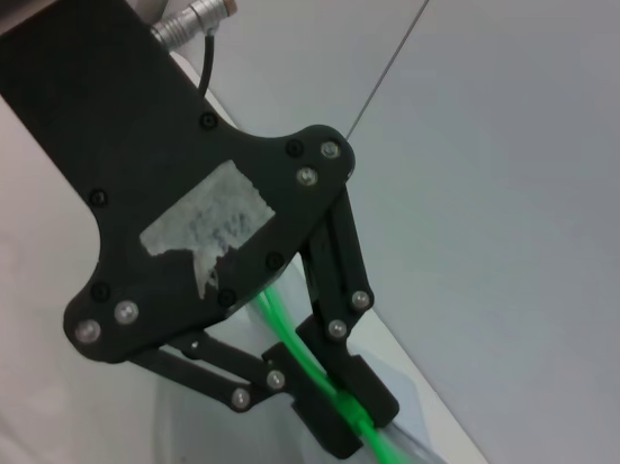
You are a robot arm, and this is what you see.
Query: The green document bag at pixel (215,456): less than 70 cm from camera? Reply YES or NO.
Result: YES.
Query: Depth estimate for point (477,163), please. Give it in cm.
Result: 46.8 cm.
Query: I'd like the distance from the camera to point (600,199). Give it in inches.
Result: 15.7 in.
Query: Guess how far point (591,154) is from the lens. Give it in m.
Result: 0.403 m.
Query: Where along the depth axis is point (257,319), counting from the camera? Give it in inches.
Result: 17.5 in.
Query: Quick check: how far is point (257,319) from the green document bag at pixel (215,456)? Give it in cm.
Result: 12.2 cm.
